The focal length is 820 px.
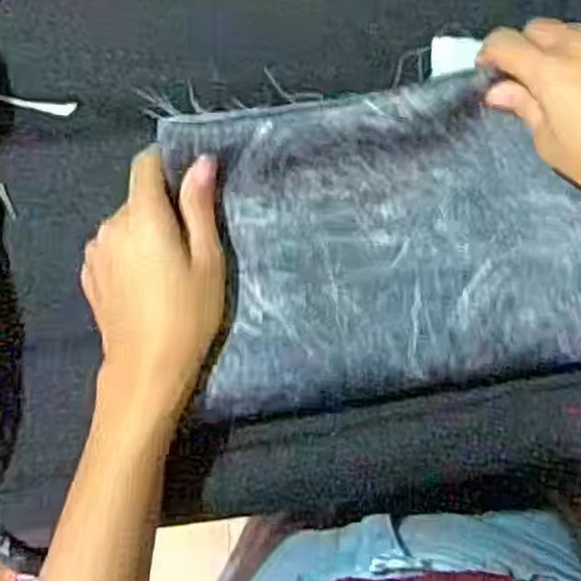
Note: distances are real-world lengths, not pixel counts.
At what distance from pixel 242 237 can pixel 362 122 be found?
0.09 metres

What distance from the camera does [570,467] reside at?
62.4cm

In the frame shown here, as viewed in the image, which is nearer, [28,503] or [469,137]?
[469,137]

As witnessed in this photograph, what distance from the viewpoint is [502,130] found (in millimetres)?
437

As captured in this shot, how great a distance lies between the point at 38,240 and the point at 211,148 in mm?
146

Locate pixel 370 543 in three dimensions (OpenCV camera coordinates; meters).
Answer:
(0.047, 0.148, 0.474)

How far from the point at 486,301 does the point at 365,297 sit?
64 mm

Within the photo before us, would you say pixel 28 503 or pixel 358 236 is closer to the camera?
pixel 358 236

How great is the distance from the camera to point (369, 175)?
1.466 ft

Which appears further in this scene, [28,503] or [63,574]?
[28,503]

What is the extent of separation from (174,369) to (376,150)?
0.16 metres

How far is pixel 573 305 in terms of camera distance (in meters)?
0.42

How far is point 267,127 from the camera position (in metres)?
0.43

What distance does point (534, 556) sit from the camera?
0.49 meters

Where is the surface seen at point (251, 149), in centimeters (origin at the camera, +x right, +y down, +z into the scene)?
(-2.0, -7.4, 43.4)

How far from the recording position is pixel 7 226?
51.0 cm

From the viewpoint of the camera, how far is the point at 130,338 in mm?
422

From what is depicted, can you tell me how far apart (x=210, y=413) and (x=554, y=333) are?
0.19 m

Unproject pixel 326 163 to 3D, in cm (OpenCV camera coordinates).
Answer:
(2.0, -6.9, 44.7)

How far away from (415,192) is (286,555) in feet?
0.80

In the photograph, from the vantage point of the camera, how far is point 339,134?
0.43 m
